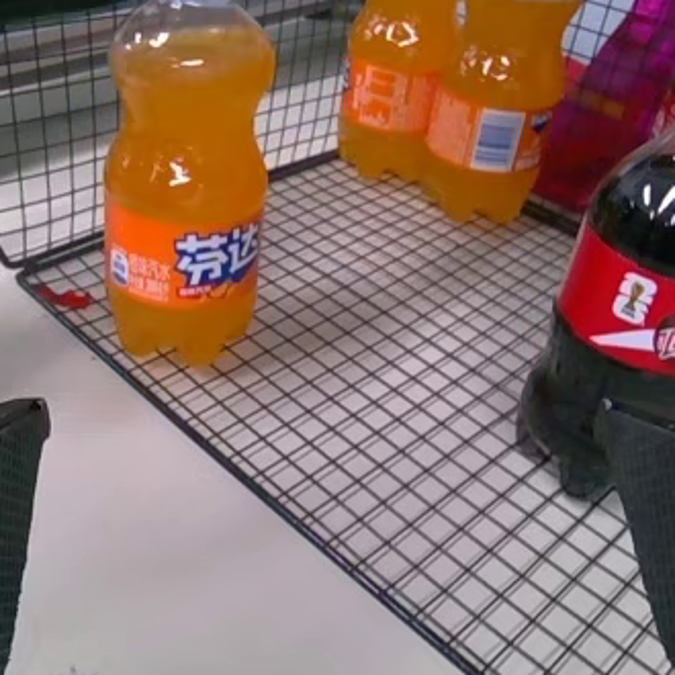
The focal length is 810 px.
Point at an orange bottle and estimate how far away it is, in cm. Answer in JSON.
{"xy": [191, 62], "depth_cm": 26.4}
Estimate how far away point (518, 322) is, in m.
0.376
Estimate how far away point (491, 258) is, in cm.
41.4
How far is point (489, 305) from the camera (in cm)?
38.3
